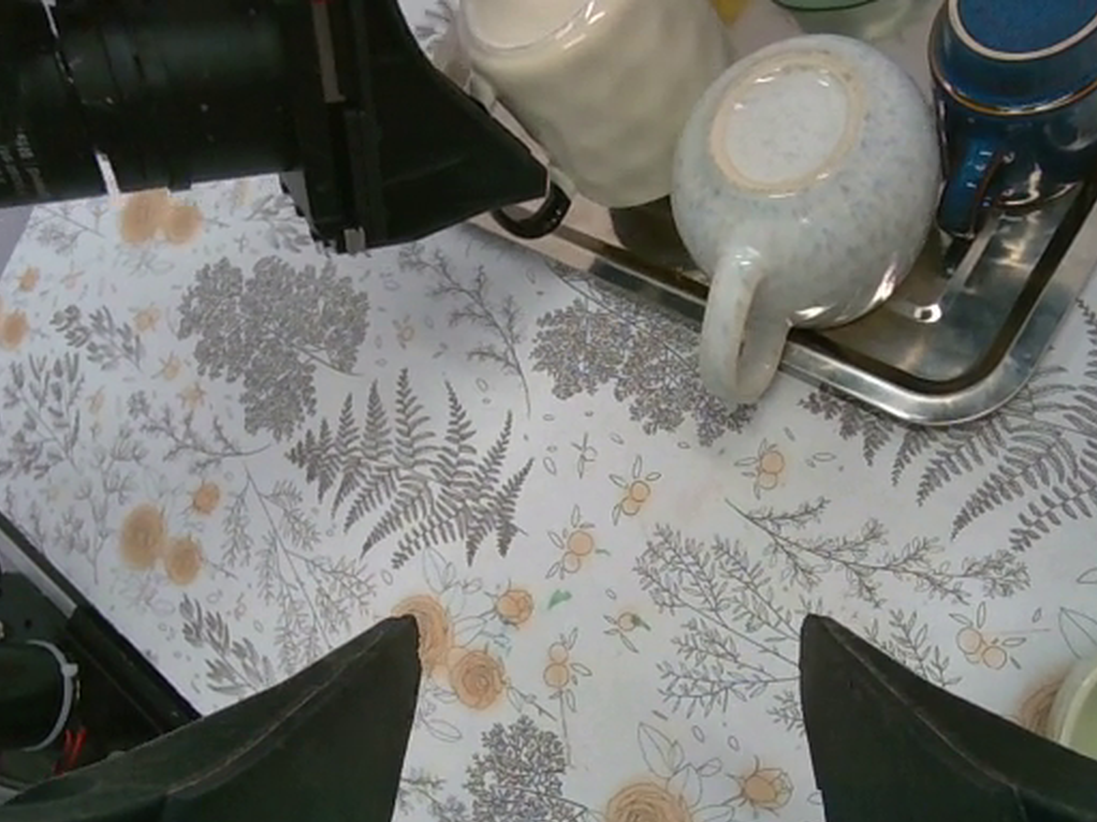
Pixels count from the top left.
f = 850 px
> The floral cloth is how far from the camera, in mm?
476
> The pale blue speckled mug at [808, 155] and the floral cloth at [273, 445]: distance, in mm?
335
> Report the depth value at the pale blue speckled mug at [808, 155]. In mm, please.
276
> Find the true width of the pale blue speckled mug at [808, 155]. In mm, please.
89
